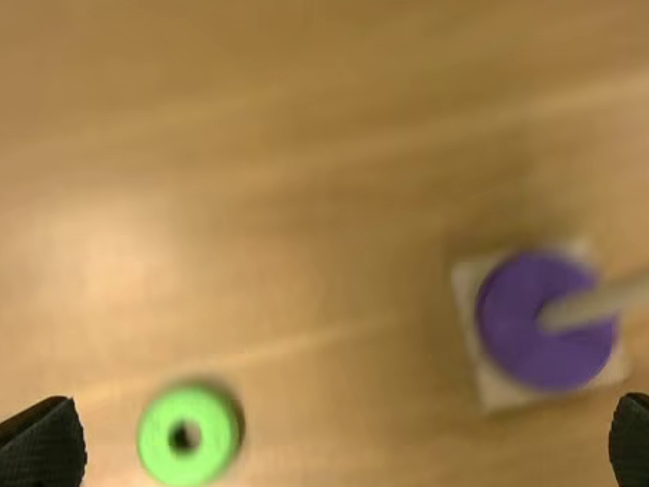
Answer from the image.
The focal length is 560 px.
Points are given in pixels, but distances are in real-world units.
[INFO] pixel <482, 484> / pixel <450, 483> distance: 2 centimeters
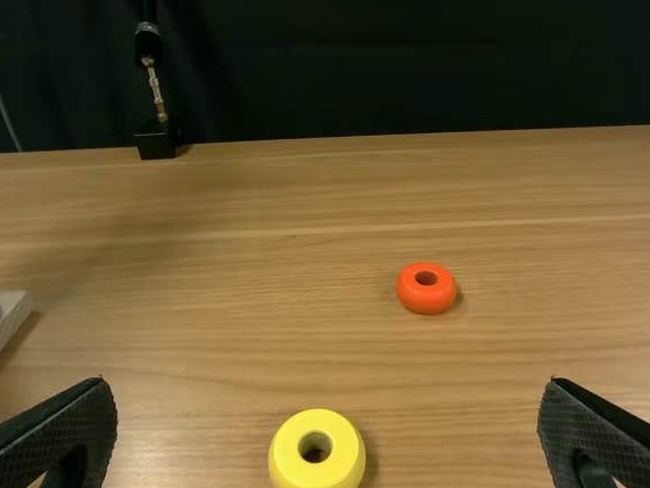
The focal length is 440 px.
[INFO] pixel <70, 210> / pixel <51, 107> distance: 34 centimeters
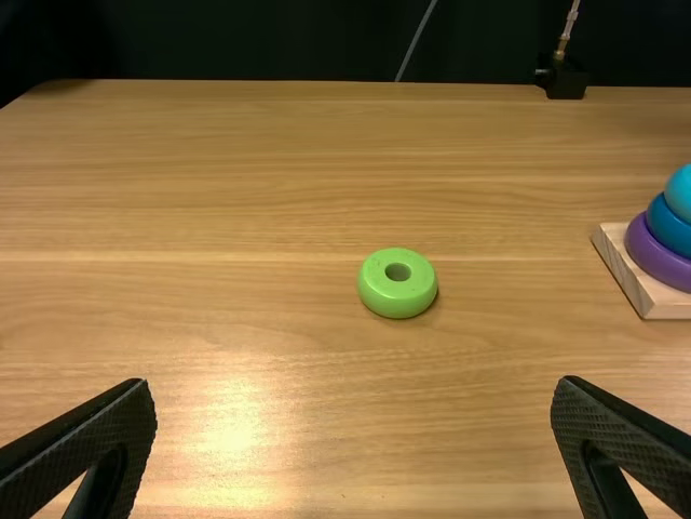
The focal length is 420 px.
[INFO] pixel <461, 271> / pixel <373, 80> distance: 38 centimeters
